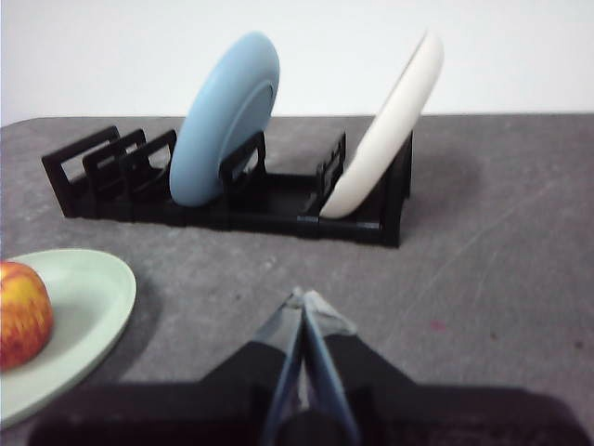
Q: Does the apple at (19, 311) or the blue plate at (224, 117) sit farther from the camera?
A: blue plate
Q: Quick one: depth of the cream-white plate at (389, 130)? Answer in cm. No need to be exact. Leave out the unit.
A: 32
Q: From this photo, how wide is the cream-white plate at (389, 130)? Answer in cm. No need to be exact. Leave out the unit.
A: 3
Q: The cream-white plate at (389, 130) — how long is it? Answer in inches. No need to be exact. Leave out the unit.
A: 7
